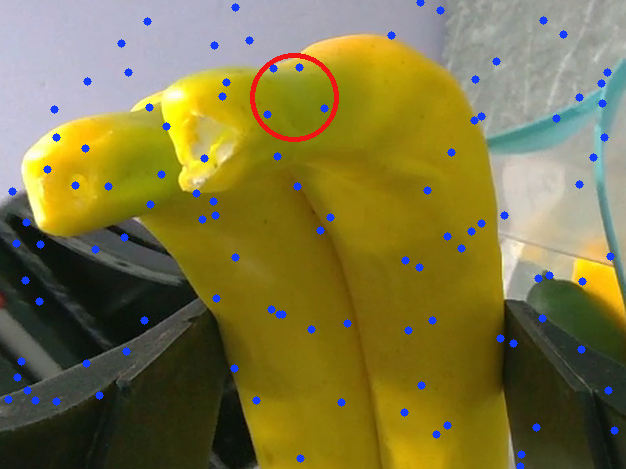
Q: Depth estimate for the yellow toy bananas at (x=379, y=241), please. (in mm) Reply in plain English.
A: About 110 millimeters from the camera.
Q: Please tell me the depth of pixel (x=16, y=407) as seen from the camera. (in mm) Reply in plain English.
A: About 84 millimeters from the camera.
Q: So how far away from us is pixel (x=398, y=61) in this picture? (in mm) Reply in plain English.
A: Close to 100 millimeters.
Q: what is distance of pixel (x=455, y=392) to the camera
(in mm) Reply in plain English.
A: 120 millimeters from the camera.
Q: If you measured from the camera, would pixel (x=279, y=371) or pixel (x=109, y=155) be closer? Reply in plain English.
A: Pixel (x=109, y=155), I think.
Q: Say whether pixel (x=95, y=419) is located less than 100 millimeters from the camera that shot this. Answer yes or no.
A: yes
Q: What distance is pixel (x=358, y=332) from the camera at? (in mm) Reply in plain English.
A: It's 123 millimeters away.
